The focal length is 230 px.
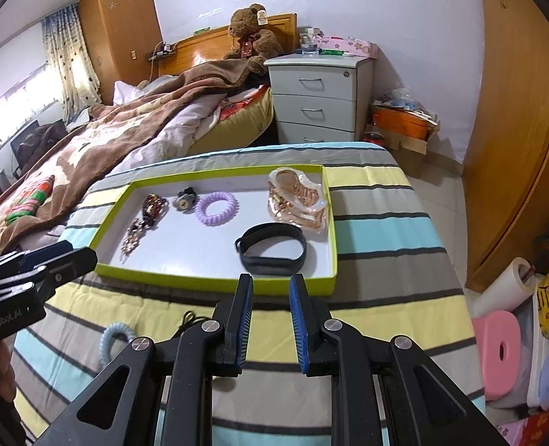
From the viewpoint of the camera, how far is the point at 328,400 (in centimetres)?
12.5

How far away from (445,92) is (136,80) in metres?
2.35

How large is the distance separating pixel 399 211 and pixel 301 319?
21.5 cm

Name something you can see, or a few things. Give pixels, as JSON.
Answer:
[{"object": "thin black cord", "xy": [191, 319]}, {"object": "wooden wardrobe", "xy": [514, 122]}, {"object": "black band", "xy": [273, 250]}]

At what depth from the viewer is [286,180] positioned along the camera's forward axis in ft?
0.82

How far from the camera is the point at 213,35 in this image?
1.21 metres

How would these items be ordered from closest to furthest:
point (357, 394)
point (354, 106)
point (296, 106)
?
1. point (357, 394)
2. point (354, 106)
3. point (296, 106)

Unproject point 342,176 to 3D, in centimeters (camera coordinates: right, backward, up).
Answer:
(9.1, -29.7, 6.3)

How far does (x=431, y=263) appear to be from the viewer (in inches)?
7.39

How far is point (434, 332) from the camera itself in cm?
14.3

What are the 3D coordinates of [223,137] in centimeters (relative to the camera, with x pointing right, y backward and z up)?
(-20.0, -84.8, 33.7)

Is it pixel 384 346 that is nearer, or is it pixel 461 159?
pixel 384 346

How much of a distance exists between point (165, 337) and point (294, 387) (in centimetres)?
11.7

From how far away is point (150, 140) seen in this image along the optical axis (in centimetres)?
64.9

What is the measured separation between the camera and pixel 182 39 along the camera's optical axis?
1381 millimetres

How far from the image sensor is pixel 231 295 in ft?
0.64

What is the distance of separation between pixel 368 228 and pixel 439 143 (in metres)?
1.26

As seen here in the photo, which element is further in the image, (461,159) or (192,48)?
(192,48)
